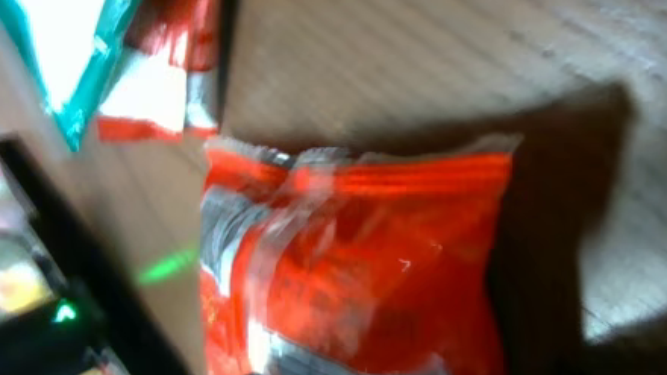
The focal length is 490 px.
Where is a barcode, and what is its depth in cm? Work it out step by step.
Position in the image: (229, 210)
Edge pixels: (204, 267), (241, 194)
Span in the image = √((241 - 204)² + (267 - 194)²) = 82 px
Real span ≈ 2.0 cm
Distance from the camera = focal length × real span / span in the image = 490 × 2.0 / 82 = 12.0 cm
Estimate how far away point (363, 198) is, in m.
0.08
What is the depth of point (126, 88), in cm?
12.6
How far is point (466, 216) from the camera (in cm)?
7.5
